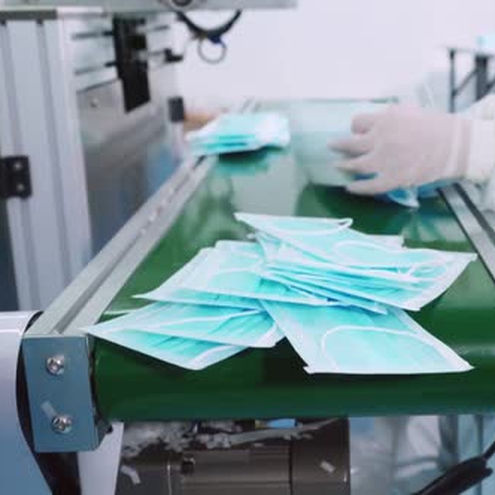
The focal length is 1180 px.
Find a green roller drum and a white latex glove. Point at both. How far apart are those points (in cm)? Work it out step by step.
Green roller drum: at (281, 364), depth ≈ 80.8 cm
White latex glove: at (413, 148), depth ≈ 116.0 cm
Gap across the image ≈ 21.1 cm
Depth gap = 116.0 - 80.8 = 35.2 cm
Distance = √(gap across the image² + depth gap²) = √(21.1² + 35.2²) = 41.0 cm
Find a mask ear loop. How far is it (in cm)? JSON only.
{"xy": [379, 331], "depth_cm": 82.0}
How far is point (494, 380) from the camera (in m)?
0.817
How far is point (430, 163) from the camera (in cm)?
116.5
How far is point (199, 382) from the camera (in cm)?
80.6
